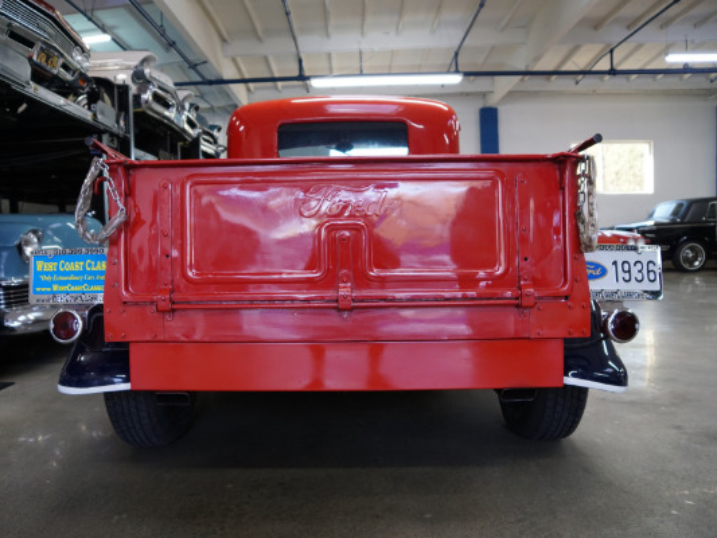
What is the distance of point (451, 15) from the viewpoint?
978 cm

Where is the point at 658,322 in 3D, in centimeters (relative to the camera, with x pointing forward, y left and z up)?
(542, -337, -60)

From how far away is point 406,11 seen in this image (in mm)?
9460

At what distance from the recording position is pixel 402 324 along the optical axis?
1.70m

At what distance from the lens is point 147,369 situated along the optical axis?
172cm

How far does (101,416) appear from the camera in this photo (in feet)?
8.62

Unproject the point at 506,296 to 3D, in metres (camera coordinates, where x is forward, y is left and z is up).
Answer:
(1.71, -0.53, -0.10)

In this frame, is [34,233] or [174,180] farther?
[34,233]

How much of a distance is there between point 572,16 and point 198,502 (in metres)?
9.76

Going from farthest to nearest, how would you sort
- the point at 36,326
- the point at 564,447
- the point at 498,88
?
1. the point at 498,88
2. the point at 36,326
3. the point at 564,447

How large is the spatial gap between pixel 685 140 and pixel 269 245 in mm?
16895

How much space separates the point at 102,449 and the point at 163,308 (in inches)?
40.3

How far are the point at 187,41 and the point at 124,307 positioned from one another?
832 cm

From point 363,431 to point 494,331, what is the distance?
1025 millimetres

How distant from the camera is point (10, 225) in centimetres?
338

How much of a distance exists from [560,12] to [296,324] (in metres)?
9.68

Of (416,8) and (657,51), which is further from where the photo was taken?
(657,51)

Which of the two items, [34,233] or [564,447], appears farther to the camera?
[34,233]

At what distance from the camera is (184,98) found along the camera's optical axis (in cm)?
620

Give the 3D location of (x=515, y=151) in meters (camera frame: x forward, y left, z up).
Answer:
(13.92, -4.58, 3.44)

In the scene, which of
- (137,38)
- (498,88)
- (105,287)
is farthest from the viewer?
(498,88)

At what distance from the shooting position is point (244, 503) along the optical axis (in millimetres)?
1738

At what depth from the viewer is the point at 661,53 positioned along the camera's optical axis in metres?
12.0
